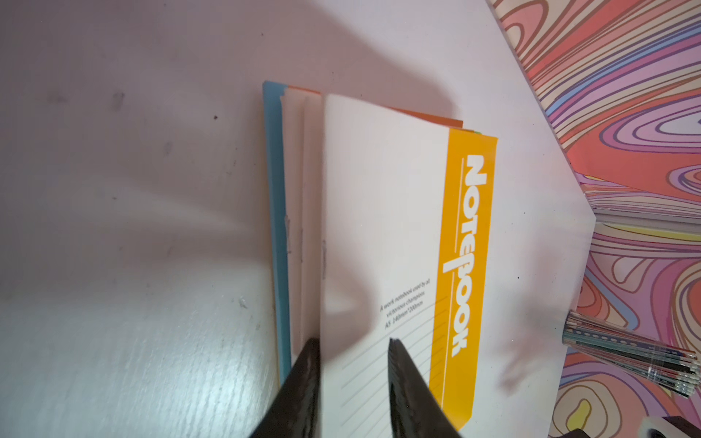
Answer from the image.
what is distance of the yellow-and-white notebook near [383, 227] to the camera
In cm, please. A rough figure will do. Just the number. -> 10
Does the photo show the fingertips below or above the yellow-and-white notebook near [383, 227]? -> below
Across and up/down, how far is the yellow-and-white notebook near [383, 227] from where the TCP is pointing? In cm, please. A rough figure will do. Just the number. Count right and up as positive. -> 1, 4
